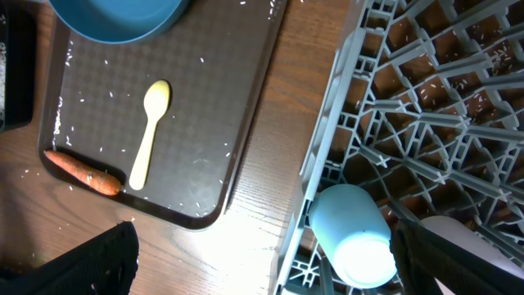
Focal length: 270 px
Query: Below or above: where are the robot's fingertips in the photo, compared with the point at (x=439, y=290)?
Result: The robot's fingertips appear above the point at (x=439, y=290) in the photo.
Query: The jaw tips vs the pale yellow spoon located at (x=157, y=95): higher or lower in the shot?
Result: The jaw tips are lower in the shot.
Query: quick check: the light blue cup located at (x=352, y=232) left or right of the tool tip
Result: Looks like right.
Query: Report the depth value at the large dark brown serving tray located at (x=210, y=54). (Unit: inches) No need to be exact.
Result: 14 in.
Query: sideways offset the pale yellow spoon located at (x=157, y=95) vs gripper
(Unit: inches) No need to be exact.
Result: For the pale yellow spoon: 5 in to the left.
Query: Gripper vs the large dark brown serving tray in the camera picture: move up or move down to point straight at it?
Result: Up, in the camera frame.
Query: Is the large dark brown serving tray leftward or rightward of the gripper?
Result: Left, no doubt.
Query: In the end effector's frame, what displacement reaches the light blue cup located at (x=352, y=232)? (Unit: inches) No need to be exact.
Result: The TCP reaches the light blue cup located at (x=352, y=232) after a tool-frame translation of 3 in to the right, 3 in down and 4 in forward.
